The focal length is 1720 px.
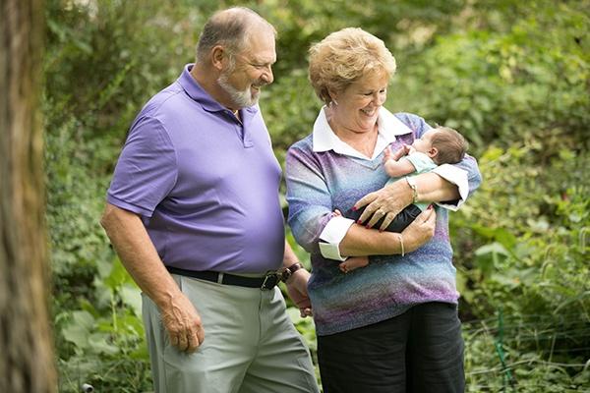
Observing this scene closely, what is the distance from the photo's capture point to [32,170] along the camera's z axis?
3.05 meters

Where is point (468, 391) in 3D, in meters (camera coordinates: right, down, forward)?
(0.77, 0.86, 7.60)

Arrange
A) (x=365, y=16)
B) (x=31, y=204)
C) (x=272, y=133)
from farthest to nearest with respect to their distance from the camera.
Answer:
(x=365, y=16) > (x=272, y=133) > (x=31, y=204)

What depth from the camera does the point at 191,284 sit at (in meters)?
5.35

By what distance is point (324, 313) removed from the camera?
551 cm

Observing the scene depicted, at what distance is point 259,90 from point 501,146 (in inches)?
291

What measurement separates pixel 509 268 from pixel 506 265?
0.18 metres

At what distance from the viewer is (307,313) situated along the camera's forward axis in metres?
6.12

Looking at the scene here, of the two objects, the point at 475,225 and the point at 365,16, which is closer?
the point at 475,225

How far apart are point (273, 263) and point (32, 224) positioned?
2588 millimetres

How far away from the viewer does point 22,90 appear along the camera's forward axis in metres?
2.98

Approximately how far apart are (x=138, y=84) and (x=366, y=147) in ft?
24.0

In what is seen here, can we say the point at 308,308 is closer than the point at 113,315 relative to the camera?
Yes

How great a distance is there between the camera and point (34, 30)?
301cm

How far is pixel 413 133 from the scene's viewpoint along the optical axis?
5628 millimetres

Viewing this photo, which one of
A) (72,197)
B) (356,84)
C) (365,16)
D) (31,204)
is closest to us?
(31,204)

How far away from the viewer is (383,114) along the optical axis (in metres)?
5.56

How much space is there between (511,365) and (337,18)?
11.5 metres

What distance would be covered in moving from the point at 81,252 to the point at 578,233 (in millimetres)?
2938

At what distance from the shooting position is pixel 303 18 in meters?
18.9

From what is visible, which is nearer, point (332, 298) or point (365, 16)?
point (332, 298)

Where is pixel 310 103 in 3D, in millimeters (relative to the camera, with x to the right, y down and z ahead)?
(123, -750, 13899)

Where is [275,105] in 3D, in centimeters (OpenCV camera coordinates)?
(-15, -72, 1366)
